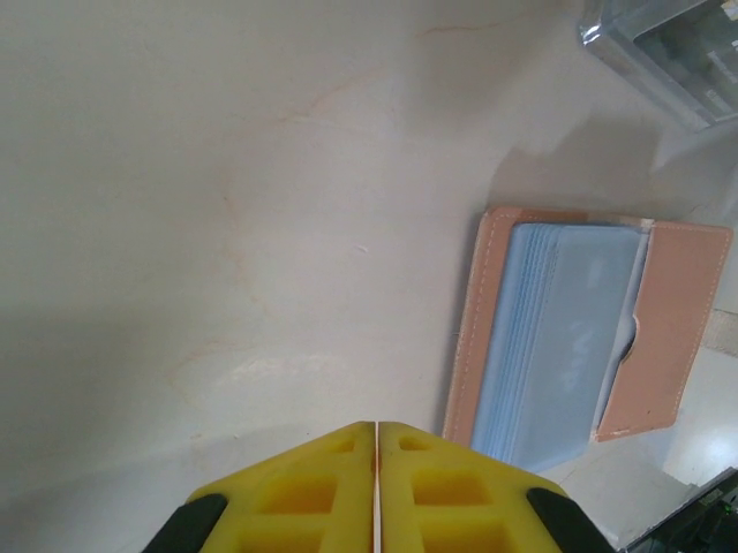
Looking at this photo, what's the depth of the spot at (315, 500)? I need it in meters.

Depth: 0.072 m.

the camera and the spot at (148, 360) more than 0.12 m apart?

no

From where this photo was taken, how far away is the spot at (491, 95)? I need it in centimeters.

The camera is 12.8 cm from the spot at (491, 95).

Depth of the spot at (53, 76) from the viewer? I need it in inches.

It's about 2.9 in away.

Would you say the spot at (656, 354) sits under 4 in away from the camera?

no

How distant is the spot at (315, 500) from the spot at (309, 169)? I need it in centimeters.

About 6.7 cm, straight-line.

